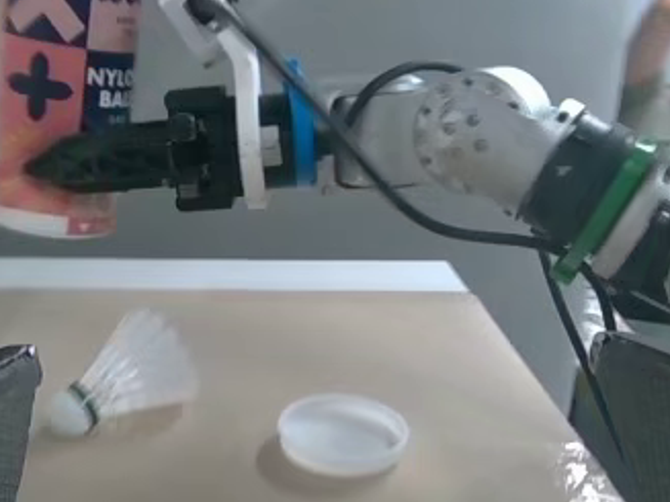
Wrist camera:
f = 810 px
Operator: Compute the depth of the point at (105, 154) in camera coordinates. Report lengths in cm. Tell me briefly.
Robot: In this image, the depth of the point at (105, 154) is roughly 40.5 cm.
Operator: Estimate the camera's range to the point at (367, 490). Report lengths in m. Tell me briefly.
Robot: Along the camera's viewing axis, the point at (367, 490) is 0.370 m out.
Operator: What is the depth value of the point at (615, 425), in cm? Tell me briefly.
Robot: The point at (615, 425) has a depth from the camera of 9.9 cm.
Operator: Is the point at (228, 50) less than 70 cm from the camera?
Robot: Yes.
